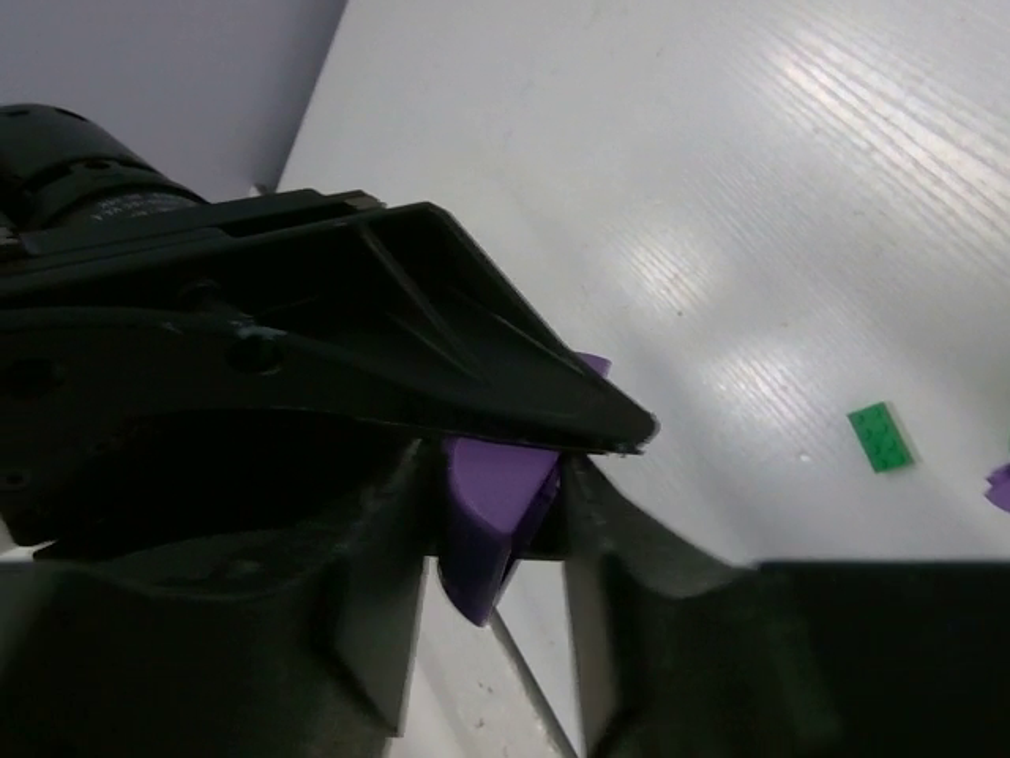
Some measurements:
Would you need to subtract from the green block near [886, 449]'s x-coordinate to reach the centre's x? Yes.
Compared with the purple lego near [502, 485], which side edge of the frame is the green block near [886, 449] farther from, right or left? Left.
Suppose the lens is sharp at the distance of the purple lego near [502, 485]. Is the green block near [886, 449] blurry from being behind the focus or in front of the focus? Behind the focus.
